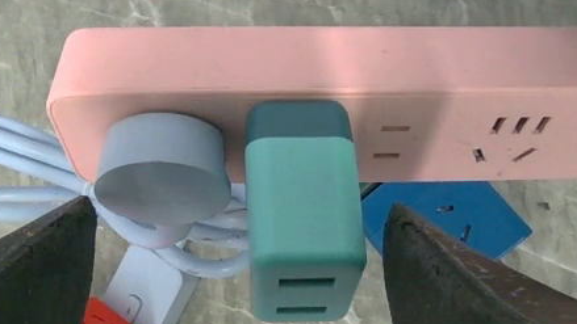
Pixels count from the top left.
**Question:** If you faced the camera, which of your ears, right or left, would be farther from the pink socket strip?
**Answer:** right

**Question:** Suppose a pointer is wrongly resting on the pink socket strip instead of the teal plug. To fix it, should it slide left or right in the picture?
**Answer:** left

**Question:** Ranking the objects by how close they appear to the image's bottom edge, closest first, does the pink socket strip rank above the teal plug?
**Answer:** no

